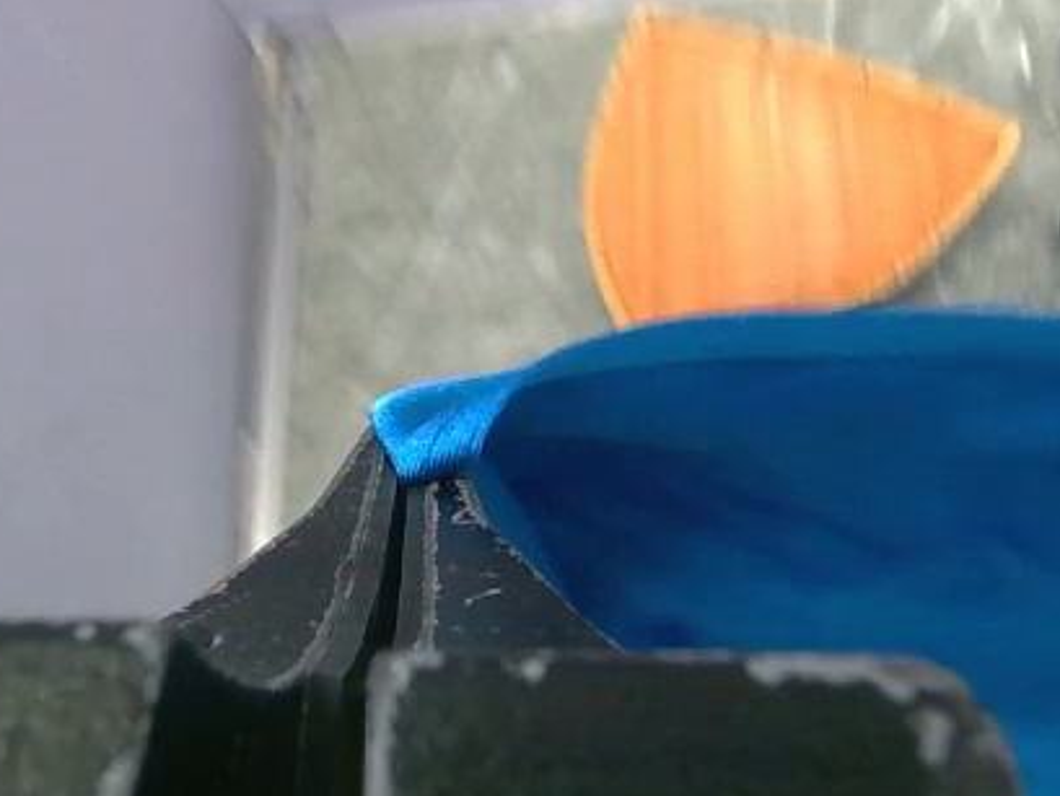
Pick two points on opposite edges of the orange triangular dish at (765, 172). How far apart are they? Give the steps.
Physical size ≈ 20.4 cm
Opposite edges: (589, 153), (949, 240)
Apparent size = √((949 − 589)² + (240 − 153)²) = 370 px
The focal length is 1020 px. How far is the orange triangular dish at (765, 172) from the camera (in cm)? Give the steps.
Depth = focal length × physical size ÷ apparent size = 1020 × 20.4 ÷ 370 = 56.2 cm
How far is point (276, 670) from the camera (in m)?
0.067
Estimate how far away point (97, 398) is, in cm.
48.4
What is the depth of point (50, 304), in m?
0.455
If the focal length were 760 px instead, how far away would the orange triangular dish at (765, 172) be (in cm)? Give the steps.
Depth = focal length × physical size ÷ apparent size = 760 × 20.4 ÷ 370 = 41.9 cm
